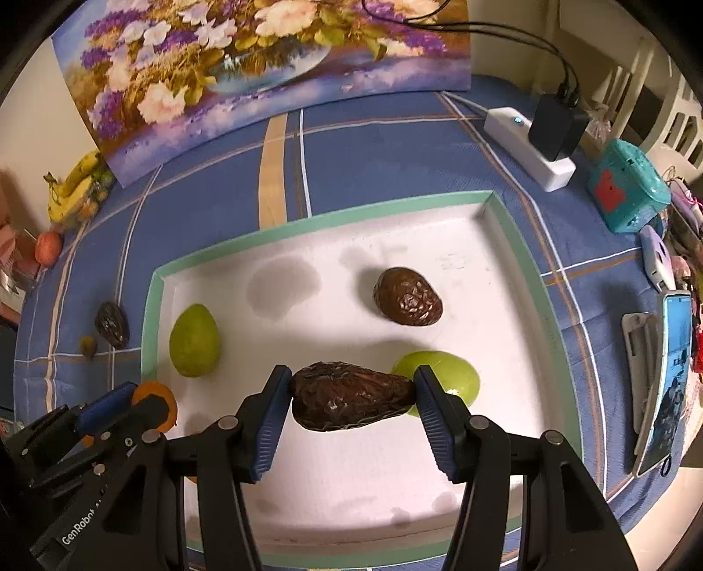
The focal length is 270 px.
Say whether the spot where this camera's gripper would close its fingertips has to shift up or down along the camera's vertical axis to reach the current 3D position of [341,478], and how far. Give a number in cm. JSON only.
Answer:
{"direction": "down", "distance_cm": 7.8}

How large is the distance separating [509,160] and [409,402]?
0.27 meters

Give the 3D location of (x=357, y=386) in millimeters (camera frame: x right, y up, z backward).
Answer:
(3, -34, -105)

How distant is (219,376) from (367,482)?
131 mm

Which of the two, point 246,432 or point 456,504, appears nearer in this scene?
point 246,432

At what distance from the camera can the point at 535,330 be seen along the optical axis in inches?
6.20

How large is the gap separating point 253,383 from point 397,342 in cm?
10.5

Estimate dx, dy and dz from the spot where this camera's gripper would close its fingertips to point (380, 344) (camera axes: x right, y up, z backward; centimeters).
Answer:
(1.9, 0.8, -4.7)

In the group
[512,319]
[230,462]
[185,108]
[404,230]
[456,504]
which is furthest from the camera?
[185,108]

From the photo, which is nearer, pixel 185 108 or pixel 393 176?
pixel 393 176

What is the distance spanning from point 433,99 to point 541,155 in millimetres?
176

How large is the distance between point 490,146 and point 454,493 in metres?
0.33

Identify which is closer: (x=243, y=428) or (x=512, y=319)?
(x=243, y=428)

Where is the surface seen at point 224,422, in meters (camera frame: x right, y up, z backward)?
(-0.041, -0.040, -0.075)

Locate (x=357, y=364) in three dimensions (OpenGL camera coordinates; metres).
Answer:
(0.005, -0.041, -0.174)

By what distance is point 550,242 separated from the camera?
0.18 meters

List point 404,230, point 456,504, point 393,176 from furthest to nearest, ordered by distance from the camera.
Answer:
1. point 393,176
2. point 404,230
3. point 456,504

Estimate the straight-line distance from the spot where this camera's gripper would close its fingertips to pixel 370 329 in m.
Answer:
0.06

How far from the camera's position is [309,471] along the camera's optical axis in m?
0.15

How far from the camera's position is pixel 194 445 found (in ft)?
0.22

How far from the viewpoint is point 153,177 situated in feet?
0.99

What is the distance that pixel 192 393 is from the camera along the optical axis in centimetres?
17.9

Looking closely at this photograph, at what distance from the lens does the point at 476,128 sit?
9.83 inches

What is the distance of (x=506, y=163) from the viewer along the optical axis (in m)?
0.23

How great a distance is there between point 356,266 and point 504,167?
0.20 meters

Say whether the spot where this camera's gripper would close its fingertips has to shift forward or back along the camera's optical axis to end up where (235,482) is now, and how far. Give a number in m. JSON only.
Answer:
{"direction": "back", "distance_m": 0.074}

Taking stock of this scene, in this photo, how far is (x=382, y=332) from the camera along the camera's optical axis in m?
0.18
